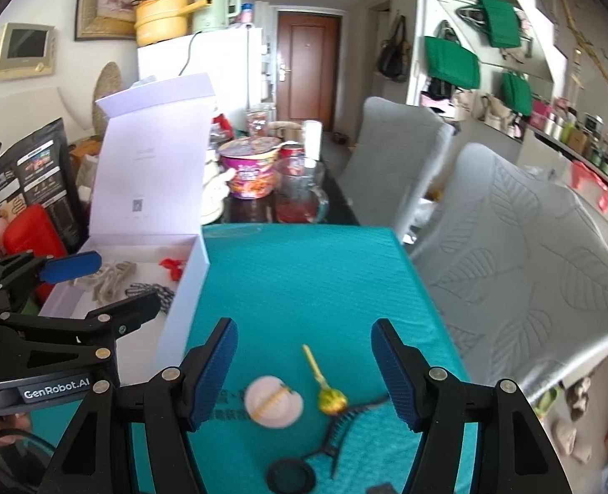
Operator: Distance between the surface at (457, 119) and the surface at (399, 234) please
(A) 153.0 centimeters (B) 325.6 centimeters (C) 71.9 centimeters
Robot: (A)
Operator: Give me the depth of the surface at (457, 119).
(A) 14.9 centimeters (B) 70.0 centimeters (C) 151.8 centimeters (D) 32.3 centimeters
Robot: (C)
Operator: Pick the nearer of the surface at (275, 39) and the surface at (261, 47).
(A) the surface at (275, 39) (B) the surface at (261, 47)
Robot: (B)
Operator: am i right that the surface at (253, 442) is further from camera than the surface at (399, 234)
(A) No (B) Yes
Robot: (A)
